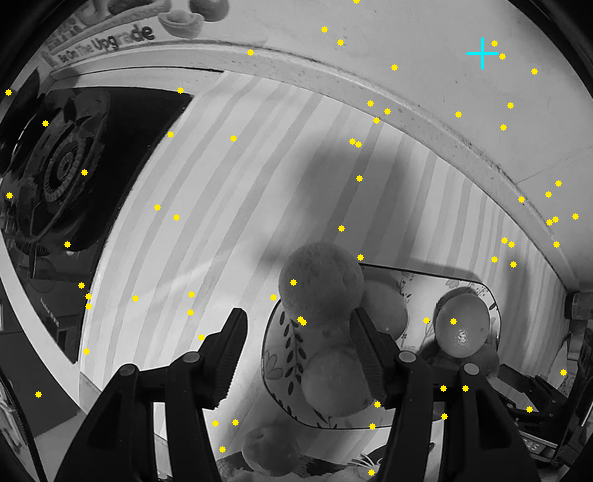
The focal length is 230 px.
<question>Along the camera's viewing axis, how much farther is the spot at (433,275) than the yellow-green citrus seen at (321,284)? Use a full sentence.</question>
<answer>Behind the yellow-green citrus seen at (321,284), at a greater camera distance, sits the spot at (433,275), by 2.4 in.</answer>
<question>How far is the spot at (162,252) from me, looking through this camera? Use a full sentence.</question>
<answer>The distance from the camera to the spot at (162,252) is 7.9 in.</answer>
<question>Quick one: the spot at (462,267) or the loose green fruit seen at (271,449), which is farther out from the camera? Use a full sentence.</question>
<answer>Seen from the camera, of the loose green fruit seen at (271,449) and the spot at (462,267) the further one is the spot at (462,267).</answer>
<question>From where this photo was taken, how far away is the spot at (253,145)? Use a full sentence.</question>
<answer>Relative to the camera, the spot at (253,145) sits at a depth of 8.8 in.</answer>
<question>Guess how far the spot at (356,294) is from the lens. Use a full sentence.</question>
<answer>Seen from the camera, the spot at (356,294) lies at a depth of 5.2 in.</answer>
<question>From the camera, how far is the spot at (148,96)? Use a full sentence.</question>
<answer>In camera coordinates, the spot at (148,96) has a depth of 9.1 in.</answer>
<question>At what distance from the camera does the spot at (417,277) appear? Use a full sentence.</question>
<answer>The spot at (417,277) sits 7.3 in from the camera.</answer>
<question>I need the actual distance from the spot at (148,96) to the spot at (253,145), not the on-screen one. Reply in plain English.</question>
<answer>Straight-line distance, the spot at (148,96) to the spot at (253,145): 7.7 in.</answer>
